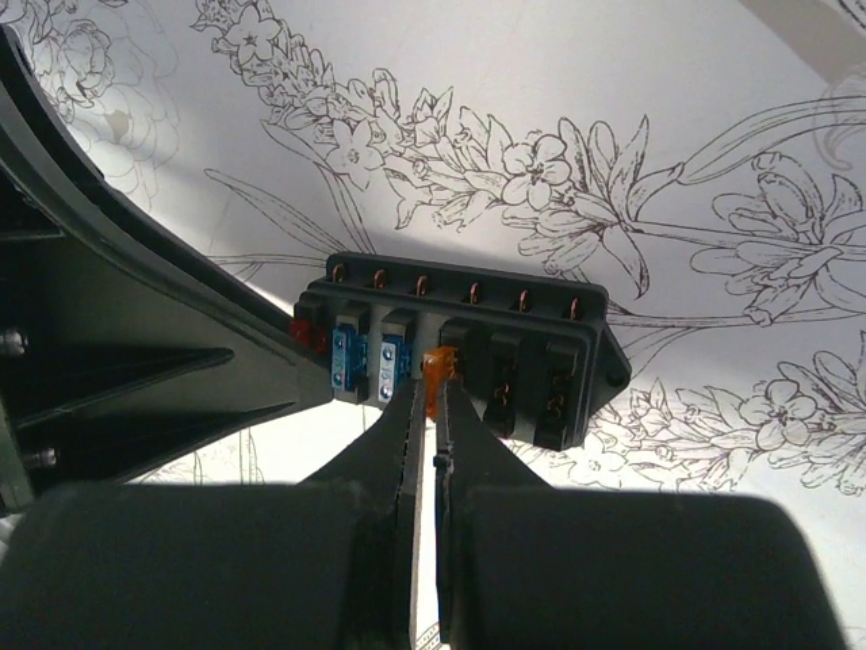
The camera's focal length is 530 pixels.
> How far apart are the fingertips and the small orange fuse, in centimeters? No need to be exact.
1 centimetre
